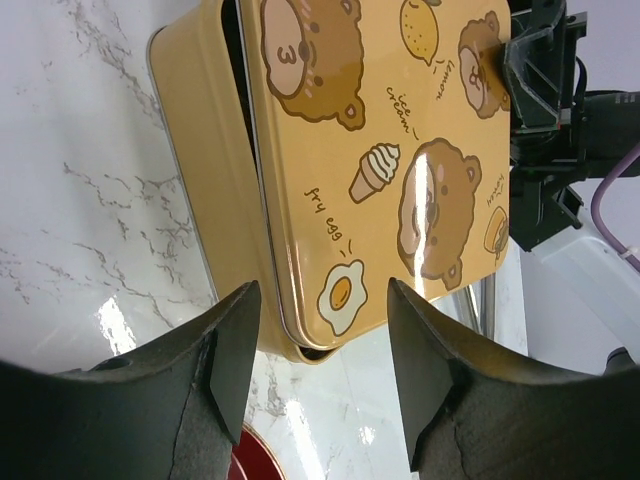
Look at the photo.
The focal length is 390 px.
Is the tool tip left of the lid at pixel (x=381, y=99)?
Yes
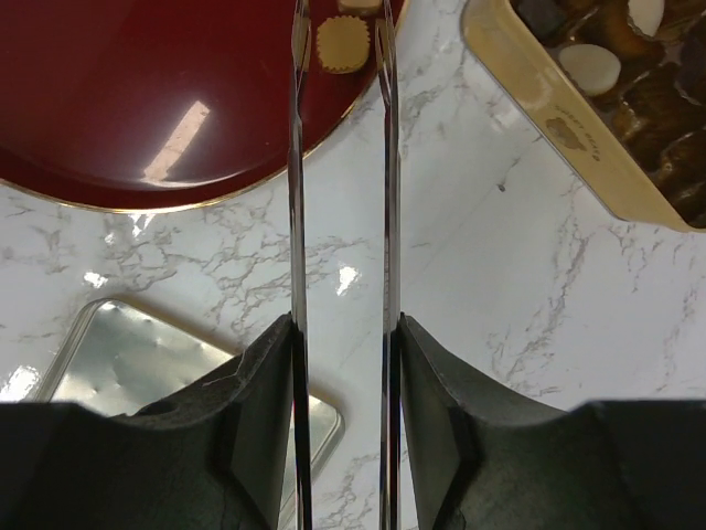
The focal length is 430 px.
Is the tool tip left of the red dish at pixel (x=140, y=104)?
No
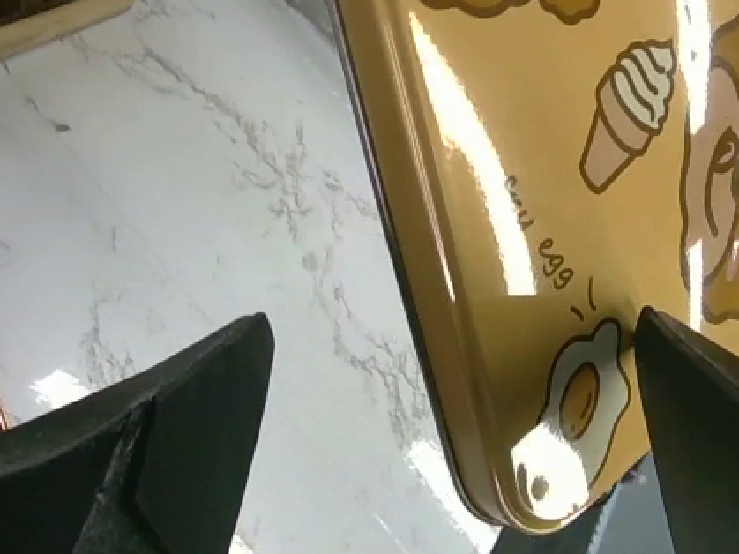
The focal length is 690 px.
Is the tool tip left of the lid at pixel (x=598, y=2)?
Yes
